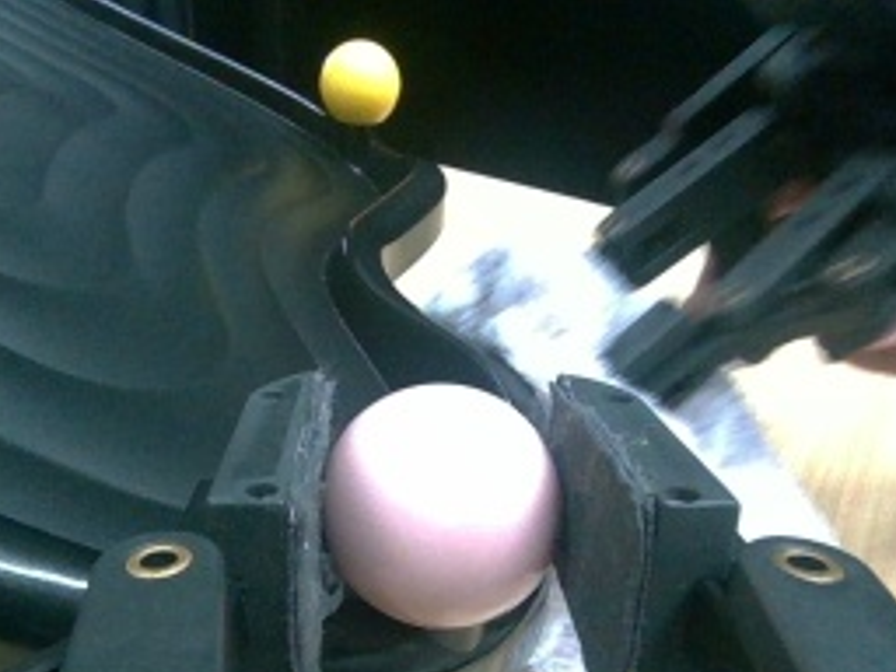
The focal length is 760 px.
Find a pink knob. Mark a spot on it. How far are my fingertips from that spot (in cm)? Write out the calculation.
Where the fingertips would meet: at (433, 468), depth ≈ 11.4 cm
Pink knob: at (439, 505), depth ≈ 8.8 cm
Ahead = object depth - fingertip depth = 8.8 - 11.4 = -2.6 cm
Right of the fingertips ≈ -0.1 cm
Down from the fingertips ≈ 0.3 cm
Total distance = √(ahead² + right² + down²) = √((-2.6)² + (-0.1)² + 0.3²) = 2.6 cm
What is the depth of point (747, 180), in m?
0.192
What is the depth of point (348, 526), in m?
0.092
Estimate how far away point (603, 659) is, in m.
0.080
